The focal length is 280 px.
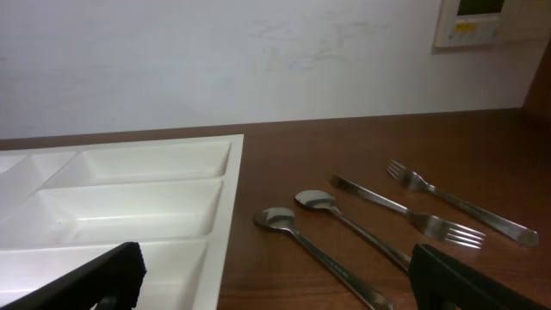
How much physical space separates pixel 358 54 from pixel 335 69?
52 mm

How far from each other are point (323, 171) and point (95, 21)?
506 mm

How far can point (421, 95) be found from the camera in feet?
1.939

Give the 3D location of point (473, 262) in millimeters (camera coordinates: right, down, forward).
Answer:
(204, 110, 282)

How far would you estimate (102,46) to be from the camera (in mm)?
545

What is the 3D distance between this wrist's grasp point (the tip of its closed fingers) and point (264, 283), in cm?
20.3

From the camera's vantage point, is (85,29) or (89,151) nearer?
(89,151)

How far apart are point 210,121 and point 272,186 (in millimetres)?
279

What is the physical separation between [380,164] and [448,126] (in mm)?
220

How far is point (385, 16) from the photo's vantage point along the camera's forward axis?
1.690ft

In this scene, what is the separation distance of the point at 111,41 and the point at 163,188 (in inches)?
14.85

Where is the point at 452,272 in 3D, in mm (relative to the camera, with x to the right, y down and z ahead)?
(47, 31, 72)

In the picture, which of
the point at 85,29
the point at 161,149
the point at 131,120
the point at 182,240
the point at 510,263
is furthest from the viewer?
the point at 131,120

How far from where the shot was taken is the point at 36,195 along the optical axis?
34.8cm

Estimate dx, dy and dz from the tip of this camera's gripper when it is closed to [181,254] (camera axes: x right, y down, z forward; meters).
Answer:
(-0.084, 0.058, 0.162)

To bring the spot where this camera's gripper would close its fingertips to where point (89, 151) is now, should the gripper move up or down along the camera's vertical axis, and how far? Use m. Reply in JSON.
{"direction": "up", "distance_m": 0.039}

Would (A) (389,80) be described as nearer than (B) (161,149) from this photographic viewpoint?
No

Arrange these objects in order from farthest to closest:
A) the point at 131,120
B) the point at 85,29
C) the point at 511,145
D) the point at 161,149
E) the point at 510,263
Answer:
the point at 131,120 → the point at 85,29 → the point at 511,145 → the point at 161,149 → the point at 510,263

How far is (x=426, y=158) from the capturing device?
0.457 meters

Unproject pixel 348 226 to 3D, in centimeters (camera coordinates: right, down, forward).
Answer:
(9.1, 8.7, 33.6)

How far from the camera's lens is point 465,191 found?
378mm

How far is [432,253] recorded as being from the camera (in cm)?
8.2

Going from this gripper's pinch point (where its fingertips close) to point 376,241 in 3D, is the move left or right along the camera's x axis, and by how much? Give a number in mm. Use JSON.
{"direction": "right", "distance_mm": 116}

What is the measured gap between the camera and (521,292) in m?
0.252

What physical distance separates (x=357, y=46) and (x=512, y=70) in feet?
1.070

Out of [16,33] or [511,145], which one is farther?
[16,33]

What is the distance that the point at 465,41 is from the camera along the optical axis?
0.526 meters
